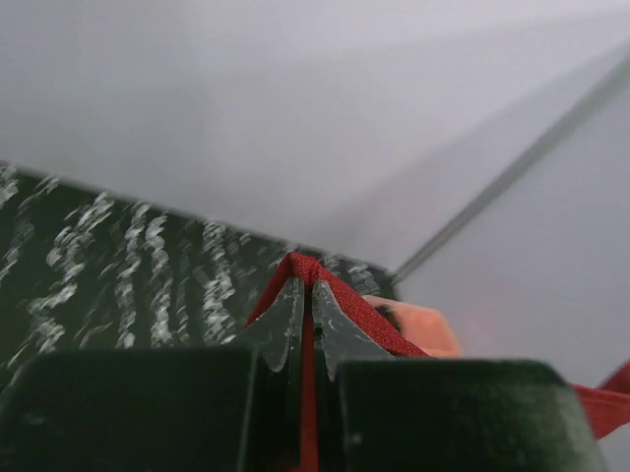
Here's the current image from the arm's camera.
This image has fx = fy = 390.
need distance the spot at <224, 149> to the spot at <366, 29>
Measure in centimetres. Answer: roughly 35 cm
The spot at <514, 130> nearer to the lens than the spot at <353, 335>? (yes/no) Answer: No.
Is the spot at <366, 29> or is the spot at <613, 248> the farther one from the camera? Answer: Probably the spot at <613, 248>.
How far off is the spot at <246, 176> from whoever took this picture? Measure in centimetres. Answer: It's 84 cm away.
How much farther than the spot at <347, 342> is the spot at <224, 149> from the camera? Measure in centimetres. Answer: Roughly 69 cm farther from the camera.
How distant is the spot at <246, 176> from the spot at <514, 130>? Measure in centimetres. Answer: Just about 64 cm.
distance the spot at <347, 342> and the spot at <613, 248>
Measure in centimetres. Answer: About 93 cm, straight-line.
